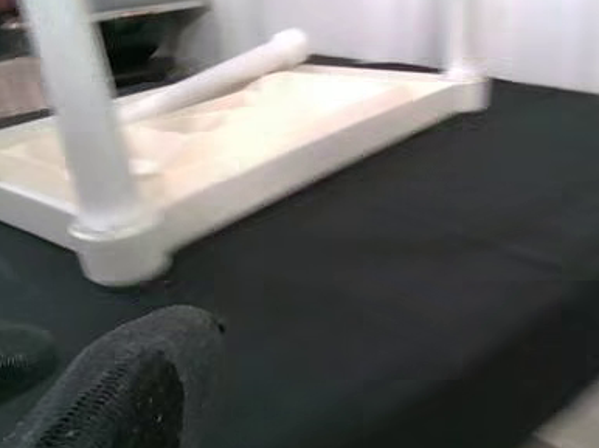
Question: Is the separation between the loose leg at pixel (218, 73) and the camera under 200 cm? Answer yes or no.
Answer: Yes

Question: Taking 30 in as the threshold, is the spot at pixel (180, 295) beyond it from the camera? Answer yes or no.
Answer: No

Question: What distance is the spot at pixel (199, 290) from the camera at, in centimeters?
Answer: Approximately 43.2 cm

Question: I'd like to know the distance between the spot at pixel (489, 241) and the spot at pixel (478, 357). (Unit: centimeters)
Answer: Approximately 12.5 cm

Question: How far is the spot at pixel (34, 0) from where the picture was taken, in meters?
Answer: Approximately 0.388 m

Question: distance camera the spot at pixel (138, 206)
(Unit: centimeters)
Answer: Approximately 44.8 cm

